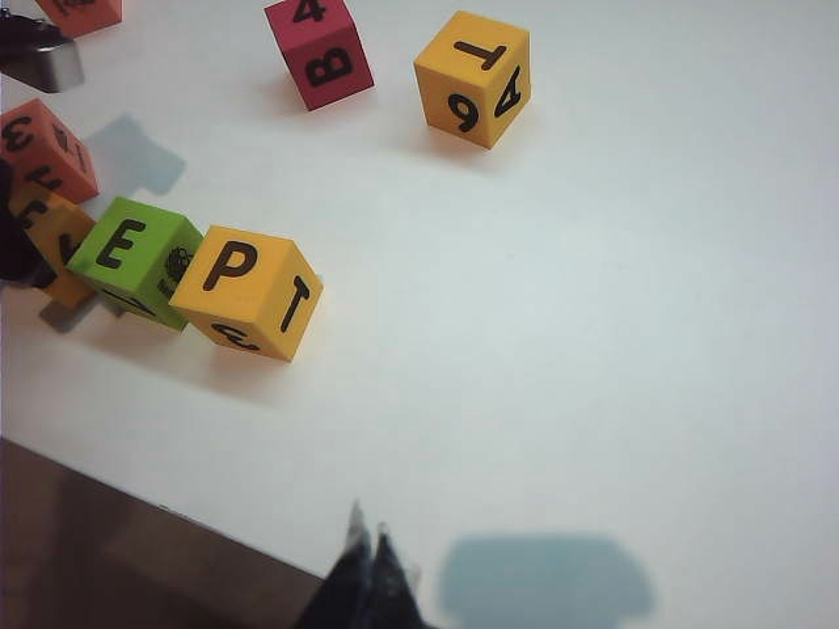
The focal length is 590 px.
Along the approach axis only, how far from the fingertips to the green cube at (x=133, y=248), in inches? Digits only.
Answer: 9
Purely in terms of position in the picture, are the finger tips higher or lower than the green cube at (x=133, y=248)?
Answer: lower
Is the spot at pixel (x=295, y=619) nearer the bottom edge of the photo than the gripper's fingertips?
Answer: yes
